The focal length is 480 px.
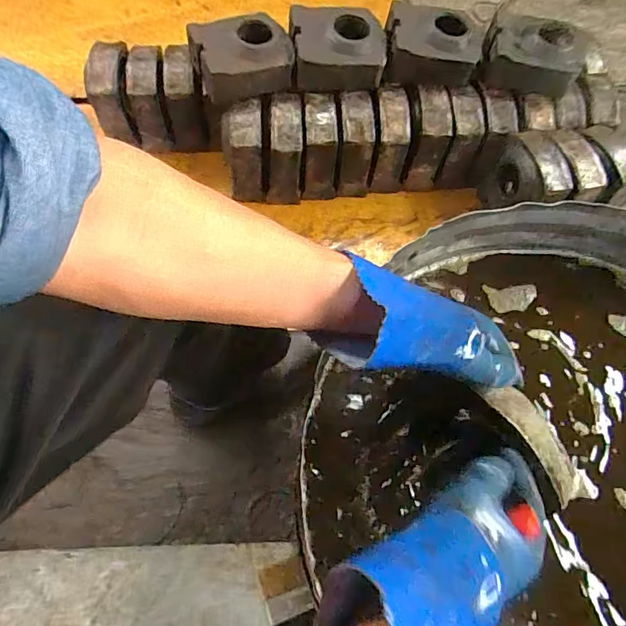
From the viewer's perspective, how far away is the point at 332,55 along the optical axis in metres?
0.93

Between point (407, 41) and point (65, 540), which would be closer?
point (65, 540)

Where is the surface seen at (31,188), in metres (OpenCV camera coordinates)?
(-0.130, -0.057, 0.222)

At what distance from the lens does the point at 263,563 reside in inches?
27.47

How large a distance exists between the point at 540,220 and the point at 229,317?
41.9 centimetres

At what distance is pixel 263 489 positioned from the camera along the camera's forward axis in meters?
0.76

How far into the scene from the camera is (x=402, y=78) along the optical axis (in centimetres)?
101.0

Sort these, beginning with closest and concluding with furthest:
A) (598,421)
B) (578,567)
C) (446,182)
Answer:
1. (578,567)
2. (598,421)
3. (446,182)

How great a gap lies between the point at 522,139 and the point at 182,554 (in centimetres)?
97.4

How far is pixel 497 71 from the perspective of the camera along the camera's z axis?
101.4 cm

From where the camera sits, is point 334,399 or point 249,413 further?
point 249,413

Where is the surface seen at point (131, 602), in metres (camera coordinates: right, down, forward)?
(-0.254, 0.407, 0.678)

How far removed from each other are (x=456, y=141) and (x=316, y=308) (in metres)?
0.78

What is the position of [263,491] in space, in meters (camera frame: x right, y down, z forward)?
(-0.078, 0.280, 0.757)

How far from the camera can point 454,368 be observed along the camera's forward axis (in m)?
0.38

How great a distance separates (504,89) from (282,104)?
0.48 m

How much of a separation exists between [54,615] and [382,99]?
3.395 ft

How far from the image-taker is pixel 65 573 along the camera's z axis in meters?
0.69

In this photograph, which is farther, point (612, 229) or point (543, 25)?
point (543, 25)

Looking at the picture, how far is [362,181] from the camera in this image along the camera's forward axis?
104.9 cm

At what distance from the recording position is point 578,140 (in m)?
0.96

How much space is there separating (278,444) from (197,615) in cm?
25.9

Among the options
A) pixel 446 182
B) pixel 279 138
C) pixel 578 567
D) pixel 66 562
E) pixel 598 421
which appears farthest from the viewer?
pixel 446 182
